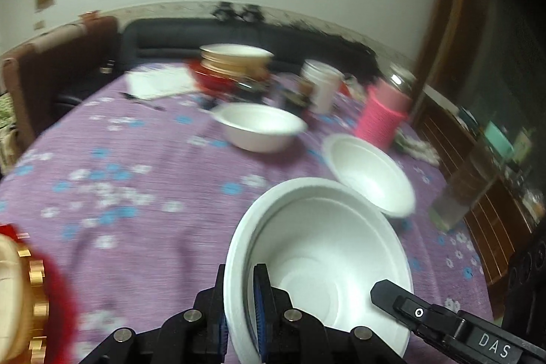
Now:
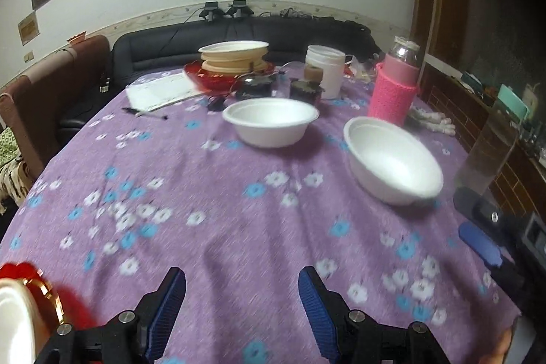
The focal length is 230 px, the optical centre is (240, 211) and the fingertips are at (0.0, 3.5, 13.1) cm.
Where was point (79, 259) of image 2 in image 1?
[58, 230]
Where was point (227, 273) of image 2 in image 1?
[195, 260]
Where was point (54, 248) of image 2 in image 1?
[35, 217]
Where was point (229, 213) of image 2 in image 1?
[205, 206]
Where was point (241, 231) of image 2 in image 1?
[214, 224]
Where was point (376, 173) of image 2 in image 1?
[349, 190]
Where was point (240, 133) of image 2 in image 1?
[227, 134]
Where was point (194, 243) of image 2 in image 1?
[168, 228]
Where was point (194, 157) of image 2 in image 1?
[180, 150]
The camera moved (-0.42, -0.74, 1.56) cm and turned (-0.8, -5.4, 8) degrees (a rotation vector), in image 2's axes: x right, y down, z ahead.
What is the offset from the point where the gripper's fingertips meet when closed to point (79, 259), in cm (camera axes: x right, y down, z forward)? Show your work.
In image 1: (58, 230)
Lens distortion: too large to triangulate
Depth by eye: about 20.6 cm
Right of the camera: about -18.1 cm
Down from the camera: about 5.4 cm
From the fingertips = (right, down, depth) - fingertips = (-18.1, 5.4, 20.6) - (0.0, 3.5, 13.1) = (-18.1, 1.9, 7.5) cm
Would closing now pinch that exact spot? no
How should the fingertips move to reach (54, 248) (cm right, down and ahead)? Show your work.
In image 1: (35, 217)
Lens distortion: too large to triangulate
Depth by eye: about 21.3 cm
Right of the camera: about -23.2 cm
Down from the camera: about 4.7 cm
From the fingertips = (right, down, depth) - fingertips = (-23.2, 4.7, 21.3) - (0.0, 3.5, 13.1) = (-23.2, 1.2, 8.2) cm
Would closing now pinch that exact spot? no
